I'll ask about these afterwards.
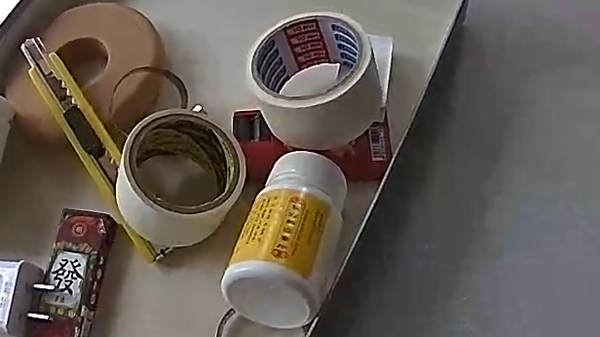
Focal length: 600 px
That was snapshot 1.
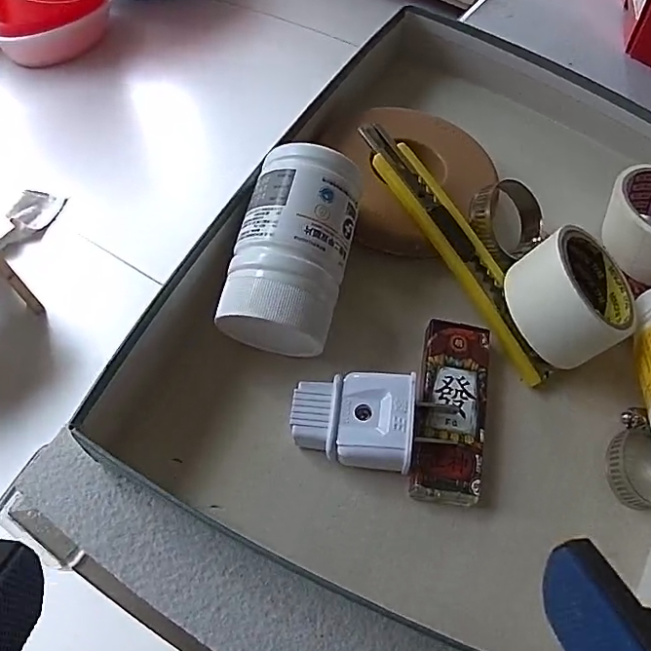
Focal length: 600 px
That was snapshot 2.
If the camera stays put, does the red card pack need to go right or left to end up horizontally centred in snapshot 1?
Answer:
Right
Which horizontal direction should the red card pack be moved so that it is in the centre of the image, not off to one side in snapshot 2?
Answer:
Left
